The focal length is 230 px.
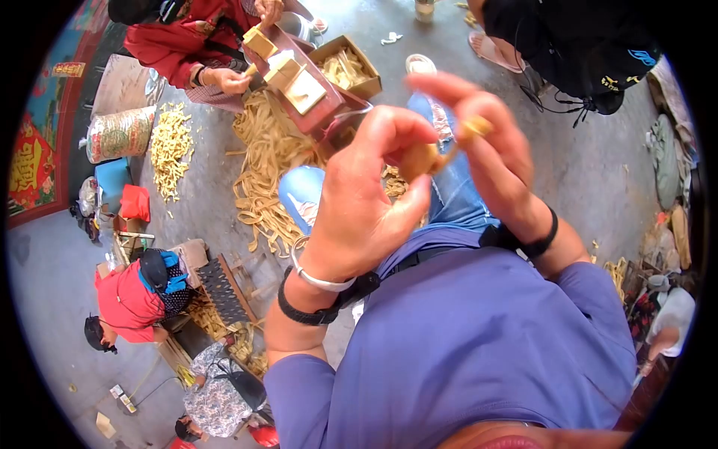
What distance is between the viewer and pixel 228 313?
0.898m

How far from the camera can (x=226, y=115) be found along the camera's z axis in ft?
3.285

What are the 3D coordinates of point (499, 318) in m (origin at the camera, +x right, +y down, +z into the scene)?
(0.135, 0.092, 0.172)

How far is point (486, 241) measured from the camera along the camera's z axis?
26.1 centimetres

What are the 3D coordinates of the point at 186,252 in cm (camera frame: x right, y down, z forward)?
(-95.0, 17.6, 101.7)

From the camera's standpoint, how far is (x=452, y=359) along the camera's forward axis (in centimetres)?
16.5

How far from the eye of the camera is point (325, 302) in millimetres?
209

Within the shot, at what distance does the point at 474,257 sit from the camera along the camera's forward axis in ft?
0.831

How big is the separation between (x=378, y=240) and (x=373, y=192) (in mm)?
31

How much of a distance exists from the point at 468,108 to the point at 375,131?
0.222 ft

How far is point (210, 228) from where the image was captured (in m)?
1.218

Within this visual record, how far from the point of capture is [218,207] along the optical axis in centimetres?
117.1

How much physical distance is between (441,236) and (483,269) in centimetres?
17.4

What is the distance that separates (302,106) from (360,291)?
40.2cm

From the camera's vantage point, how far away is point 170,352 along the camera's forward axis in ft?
4.022

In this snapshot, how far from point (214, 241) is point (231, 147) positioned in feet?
1.932

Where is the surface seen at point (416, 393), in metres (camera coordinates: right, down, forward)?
(0.052, 0.148, 0.150)
